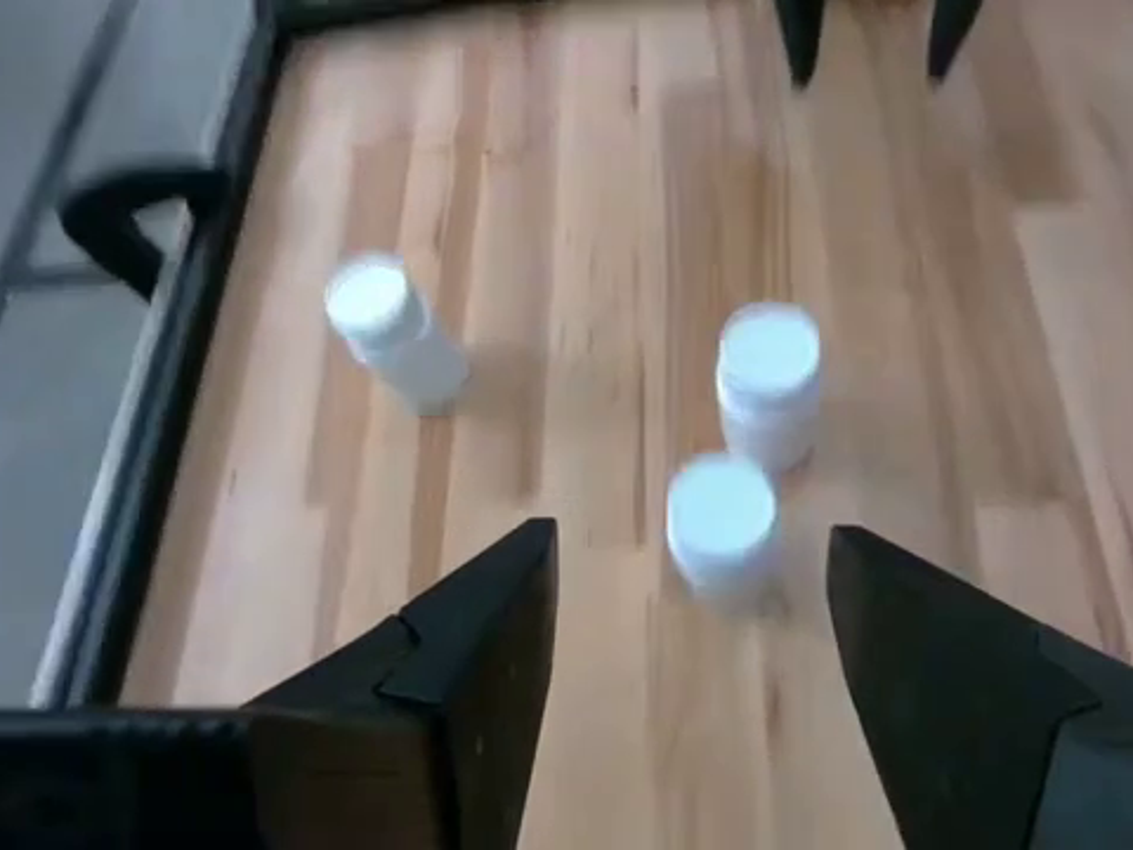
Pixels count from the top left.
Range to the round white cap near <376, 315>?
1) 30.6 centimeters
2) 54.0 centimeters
1
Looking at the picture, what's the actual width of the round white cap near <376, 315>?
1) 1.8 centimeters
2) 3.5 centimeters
2
